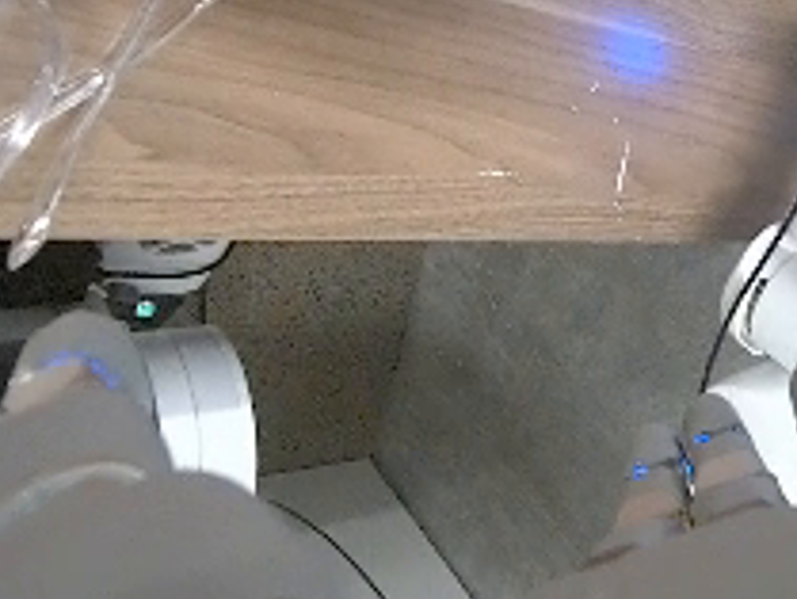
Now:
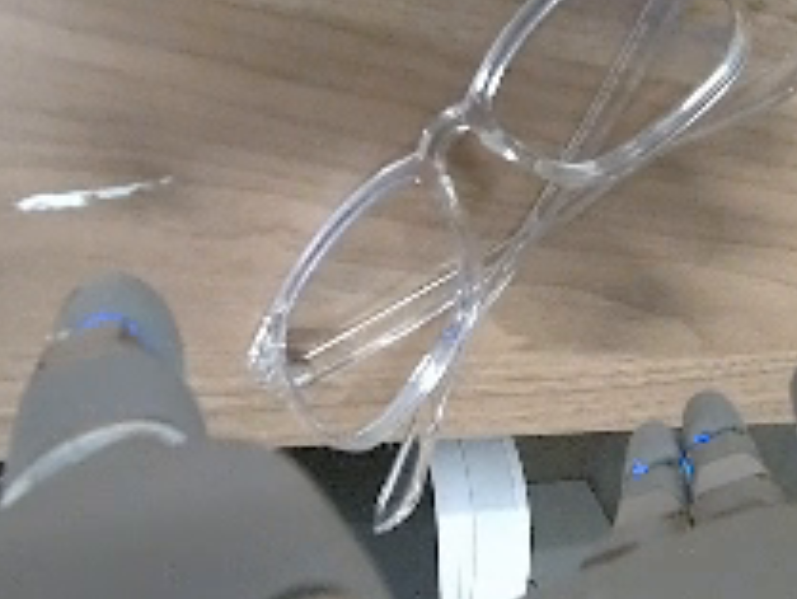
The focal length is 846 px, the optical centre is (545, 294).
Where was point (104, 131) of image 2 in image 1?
out of view
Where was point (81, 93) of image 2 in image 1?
out of view
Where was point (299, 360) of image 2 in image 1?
out of view
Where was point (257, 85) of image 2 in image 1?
out of view
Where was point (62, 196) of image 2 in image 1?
out of view
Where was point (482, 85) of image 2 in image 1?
out of view
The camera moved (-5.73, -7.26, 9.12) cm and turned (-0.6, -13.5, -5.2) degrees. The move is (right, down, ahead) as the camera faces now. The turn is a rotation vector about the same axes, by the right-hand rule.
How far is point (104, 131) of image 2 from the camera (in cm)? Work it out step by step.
In image 1: out of view, so can't triangulate
Depth by eye ~ 16.7 cm
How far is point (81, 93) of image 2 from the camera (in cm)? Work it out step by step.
In image 1: out of view, so can't triangulate
Depth by eye ~ 16.2 cm
